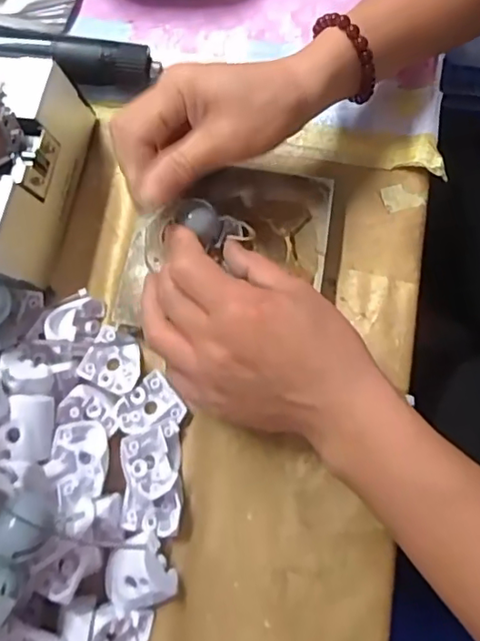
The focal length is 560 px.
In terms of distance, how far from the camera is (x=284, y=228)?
32.8 centimetres

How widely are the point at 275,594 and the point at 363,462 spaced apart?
0.101 meters

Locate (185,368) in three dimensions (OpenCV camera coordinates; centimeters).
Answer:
(-2.5, 1.7, 28.9)

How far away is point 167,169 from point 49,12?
0.737 feet

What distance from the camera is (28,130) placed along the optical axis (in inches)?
12.04

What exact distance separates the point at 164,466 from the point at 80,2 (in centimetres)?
32.9

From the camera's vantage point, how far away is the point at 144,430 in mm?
341

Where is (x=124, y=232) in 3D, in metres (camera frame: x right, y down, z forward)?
(-0.073, -0.059, 0.362)

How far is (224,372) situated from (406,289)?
0.135 meters

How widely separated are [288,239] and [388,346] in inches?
3.39

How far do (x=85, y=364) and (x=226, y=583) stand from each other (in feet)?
0.434

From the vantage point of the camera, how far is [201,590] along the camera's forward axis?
34.1 cm

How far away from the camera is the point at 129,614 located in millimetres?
336

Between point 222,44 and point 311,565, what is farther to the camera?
point 222,44

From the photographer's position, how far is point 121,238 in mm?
362

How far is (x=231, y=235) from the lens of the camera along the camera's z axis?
317 mm

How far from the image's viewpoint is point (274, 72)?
10.44 inches

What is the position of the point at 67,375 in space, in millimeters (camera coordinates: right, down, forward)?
(-94, 23, 343)

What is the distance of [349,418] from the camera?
0.271m
